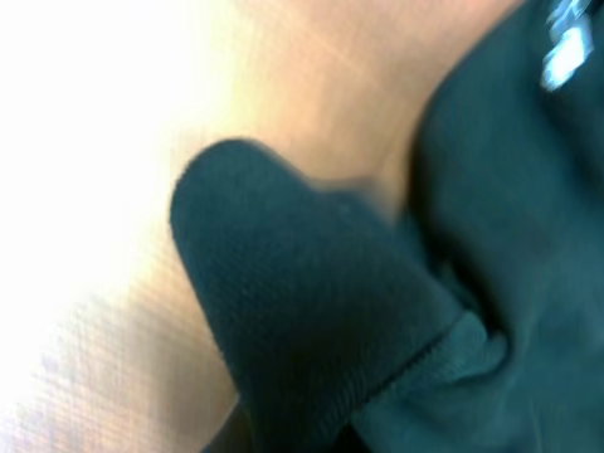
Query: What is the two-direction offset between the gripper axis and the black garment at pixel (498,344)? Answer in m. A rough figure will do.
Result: 0.10 m to the right, 0.06 m down
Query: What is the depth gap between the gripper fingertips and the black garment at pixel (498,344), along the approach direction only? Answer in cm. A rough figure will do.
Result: about 7 cm
